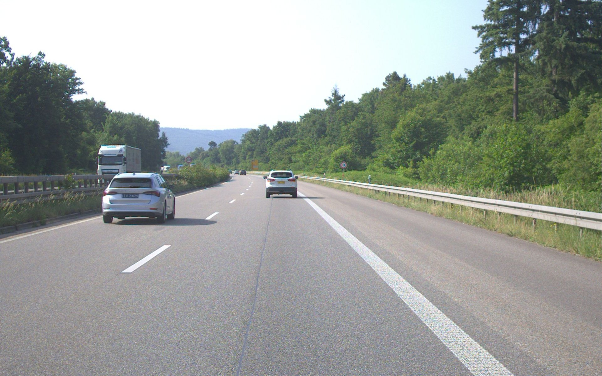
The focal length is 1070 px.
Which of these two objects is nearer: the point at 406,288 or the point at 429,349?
the point at 429,349

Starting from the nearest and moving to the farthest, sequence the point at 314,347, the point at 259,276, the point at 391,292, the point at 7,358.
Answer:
the point at 7,358 < the point at 314,347 < the point at 391,292 < the point at 259,276

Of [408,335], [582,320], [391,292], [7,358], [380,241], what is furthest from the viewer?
[380,241]

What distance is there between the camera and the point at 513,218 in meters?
28.1

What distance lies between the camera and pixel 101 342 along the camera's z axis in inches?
383

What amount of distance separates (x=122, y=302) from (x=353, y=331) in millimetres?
3344

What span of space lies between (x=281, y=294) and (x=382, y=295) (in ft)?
4.20

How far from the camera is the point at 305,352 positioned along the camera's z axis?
30.3ft

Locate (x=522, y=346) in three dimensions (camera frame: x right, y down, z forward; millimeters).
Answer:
(1999, 1448, 9619)

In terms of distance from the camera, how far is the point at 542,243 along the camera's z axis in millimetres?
23012

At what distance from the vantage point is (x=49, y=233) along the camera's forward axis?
26054mm

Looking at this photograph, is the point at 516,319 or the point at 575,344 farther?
the point at 516,319

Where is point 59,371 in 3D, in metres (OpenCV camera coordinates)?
(-1.84, 1.43, 8.24)

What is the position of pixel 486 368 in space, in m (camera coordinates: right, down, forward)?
(1.49, 1.46, 8.52)

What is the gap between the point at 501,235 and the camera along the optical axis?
1031 inches

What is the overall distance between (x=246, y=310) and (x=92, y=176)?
1270 inches

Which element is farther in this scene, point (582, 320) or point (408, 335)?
point (582, 320)

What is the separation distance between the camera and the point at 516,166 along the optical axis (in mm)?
51930

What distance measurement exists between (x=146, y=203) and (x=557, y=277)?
590 inches

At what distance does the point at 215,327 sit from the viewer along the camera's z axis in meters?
10.6

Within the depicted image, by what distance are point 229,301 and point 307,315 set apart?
1540mm

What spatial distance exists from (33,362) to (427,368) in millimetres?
3170

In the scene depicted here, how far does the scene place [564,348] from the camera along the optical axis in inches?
376
